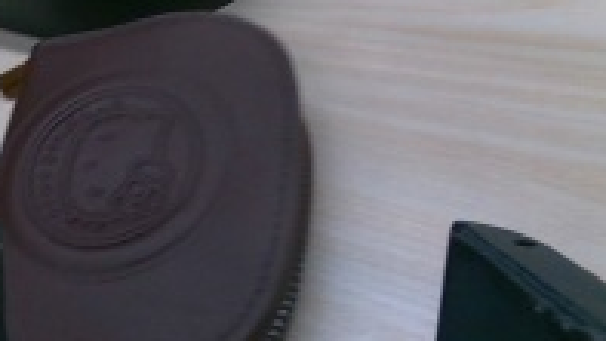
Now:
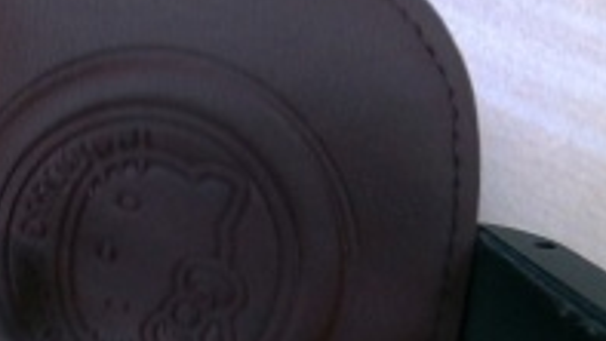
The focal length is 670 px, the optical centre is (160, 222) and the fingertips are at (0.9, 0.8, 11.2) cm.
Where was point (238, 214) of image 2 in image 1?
[169, 133]
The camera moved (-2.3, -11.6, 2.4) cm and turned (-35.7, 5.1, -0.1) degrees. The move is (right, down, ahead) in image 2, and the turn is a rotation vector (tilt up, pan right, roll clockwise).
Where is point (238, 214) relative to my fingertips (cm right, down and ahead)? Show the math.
Match in image 1: (169, 133)
Lens distortion: small
Corrected for the turn = (169, 133) rotated by (35.7, -5.1, 0.1) degrees = (100, -410)
Shift in y = -410 - 214 = -624 px
Pixels from centre = -410 - 222 = -632 px
Depth = (focal length * move down - pixels from centre * move ahead) / shift = (670 * (-11.6) - (-632) * 2.4) / (-624) = (-7772 - (-1516.8)) / (-624) = -6255.2 / (-624) = 10.0 cm
Right of the camera = (x - centre x) * depth / focal length = (238 - 160) * 10.0 / 670 = 1.2 cm
Down from the camera = (y - centre y) * depth / focal length = (214 - 222) * 10.0 / 670 = -0.1 cm
From the fingertips = (right, down, depth) - fingertips = (1.2, -0.1, 10.0) - (0.9, 0.8, 11.2) = (0.3, -0.9, -1.2) cm
If I closed now, would that point be between the fingertips? maybe
